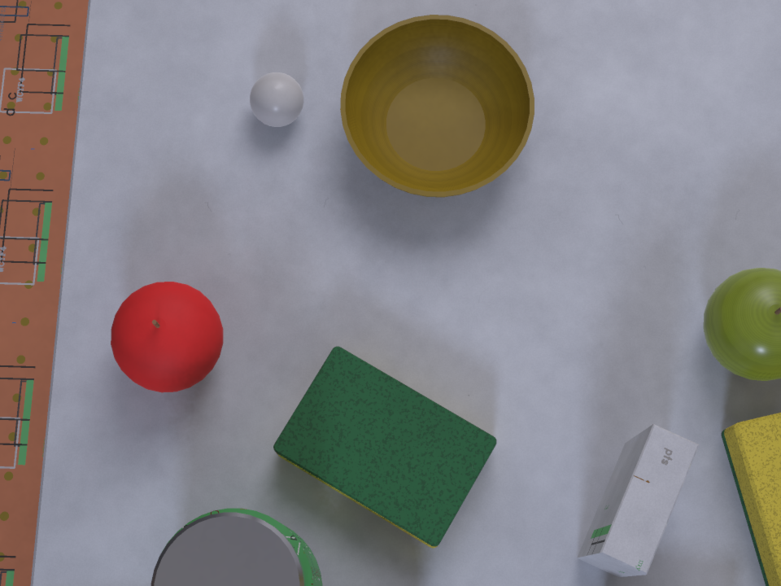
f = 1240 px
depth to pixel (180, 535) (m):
0.622
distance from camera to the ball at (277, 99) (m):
0.758
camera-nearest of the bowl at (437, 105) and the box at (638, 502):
box
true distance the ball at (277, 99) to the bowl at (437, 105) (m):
0.103
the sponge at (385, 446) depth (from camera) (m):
0.711
